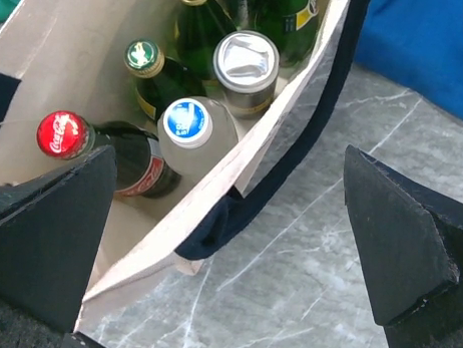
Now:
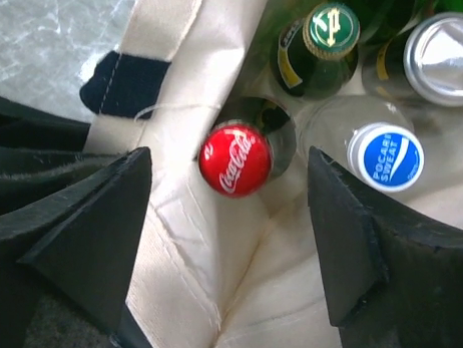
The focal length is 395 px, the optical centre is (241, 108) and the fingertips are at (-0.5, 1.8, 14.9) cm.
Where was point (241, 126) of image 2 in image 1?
[60, 111]
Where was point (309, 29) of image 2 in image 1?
[126, 59]
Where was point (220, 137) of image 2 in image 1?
[47, 121]
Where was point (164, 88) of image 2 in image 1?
[14, 104]
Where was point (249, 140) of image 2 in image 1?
[65, 117]
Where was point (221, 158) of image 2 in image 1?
[49, 132]
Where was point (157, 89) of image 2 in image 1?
[7, 104]
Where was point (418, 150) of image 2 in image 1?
[202, 109]
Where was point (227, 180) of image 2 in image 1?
[55, 144]
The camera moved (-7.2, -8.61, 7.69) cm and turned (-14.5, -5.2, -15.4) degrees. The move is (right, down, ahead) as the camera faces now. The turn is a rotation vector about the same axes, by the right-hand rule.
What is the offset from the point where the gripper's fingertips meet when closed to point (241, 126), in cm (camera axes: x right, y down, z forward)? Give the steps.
Match in image 1: (60, 111)
Lens distortion: small
With the camera's turn undone = (60, 111) rotated by (14.5, 5.2, 15.4) degrees = (114, -33)
Parallax in y = -33 − 126 = -159 px
Pixels from centre = -33 − 108 = -141 px
Depth = (focal length × move down − pixels from centre × move ahead) ÷ parallax = (395 × (-8.61) − (-141) × 7.69) ÷ (-159) = (-3400.95 − (-1084.29)) ÷ (-159) = -2316.66 ÷ (-159) = 14.6 cm
Right of the camera = (x − centre x) × depth ÷ focal length = (241 − 241) × 14.6 ÷ 395 = 0.0 cm
Down from the camera = (y − centre y) × depth ÷ focal length = (126 − 108) × 14.6 ÷ 395 = 0.7 cm
From the fingertips = (right, down, depth) − fingertips = (0.0, 0.7, 14.6) − (-0.5, 1.8, 14.9) = (0.5, -1.1, -0.3) cm
Would the fingertips close on that exact spot? maybe
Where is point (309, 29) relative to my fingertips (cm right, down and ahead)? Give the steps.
Match in image 1: (126, 59)
Lens distortion: small
With the camera's turn undone = (126, 59) rotated by (14.5, 5.2, 15.4) degrees = (188, -71)
Parallax in x = 188 − 309 = -121 px
Pixels from centre = 188 − 241 = -53 px
Depth = (focal length × move right − pixels from centre × move ahead) ÷ parallax = (395 × (-7.2) − (-53) × 7.69) ÷ (-121) = (-2844 − (-407.57)) ÷ (-121) = -2436.43 ÷ (-121) = 20.1 cm
Right of the camera = (x − centre x) × depth ÷ focal length = (309 − 241) × 20.1 ÷ 395 = 3.5 cm
Down from the camera = (y − centre y) × depth ÷ focal length = (29 − 108) × 20.1 ÷ 395 = -4.0 cm
From the fingertips = (right, down, depth) − fingertips = (3.5, -4.0, 20.1) − (-0.5, 1.8, 14.9) = (4.0, -5.8, 5.2) cm
Would the fingertips close on that exact spot? no
